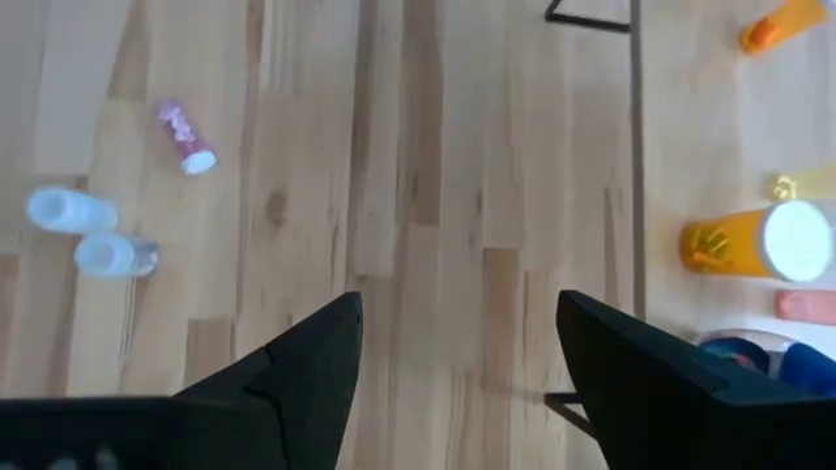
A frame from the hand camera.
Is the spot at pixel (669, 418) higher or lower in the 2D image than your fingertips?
The spot at pixel (669, 418) is lower in the 2D image.
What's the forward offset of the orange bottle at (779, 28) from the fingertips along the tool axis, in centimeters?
The approach-axis offset between the TCP and the orange bottle at (779, 28) is 22.7 centimeters.
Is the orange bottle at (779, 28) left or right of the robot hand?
Relative to my fingers, the orange bottle at (779, 28) is on my right.
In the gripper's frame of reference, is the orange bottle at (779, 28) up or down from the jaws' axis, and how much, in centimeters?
The TCP, moving up or down in the gripper frame to center on the orange bottle at (779, 28), needs to go 8.8 centimeters up.
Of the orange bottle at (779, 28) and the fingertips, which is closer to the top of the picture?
The orange bottle at (779, 28) is nearer the top of the picture than the fingertips.
